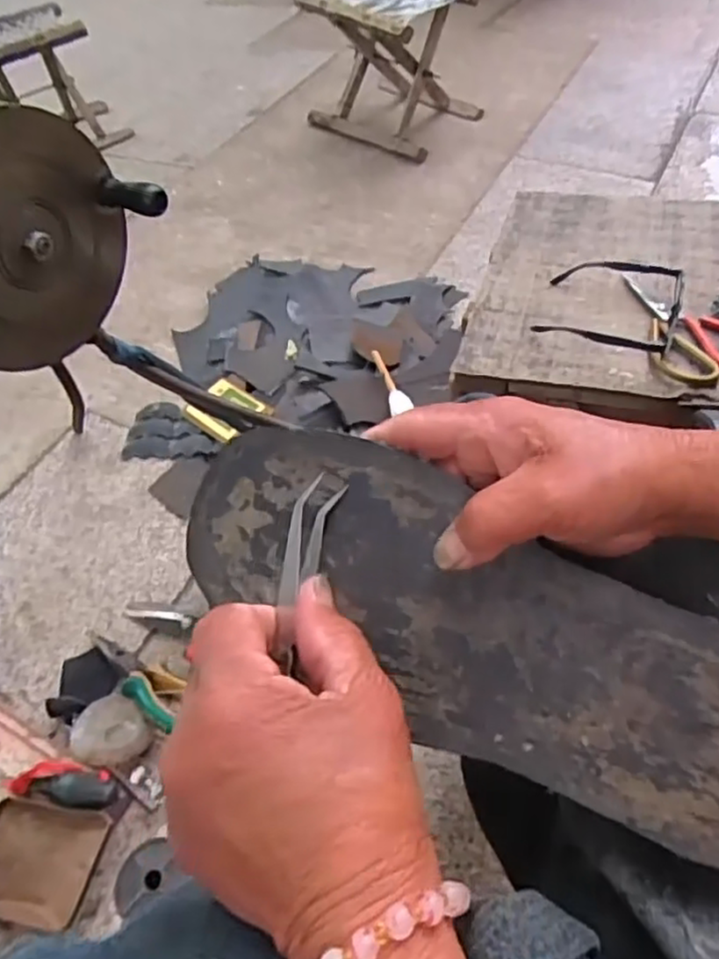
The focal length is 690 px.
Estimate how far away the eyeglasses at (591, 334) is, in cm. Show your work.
Opposite edges: (549, 283), (681, 307)
Physical size ≈ 14.4 cm
Size in the image = √((681 − 549)² + (307 − 283)²) = 134 px
Depth = focal length × physical size ÷ size in the image = 690 × 14.4 ÷ 134 = 74.1 cm
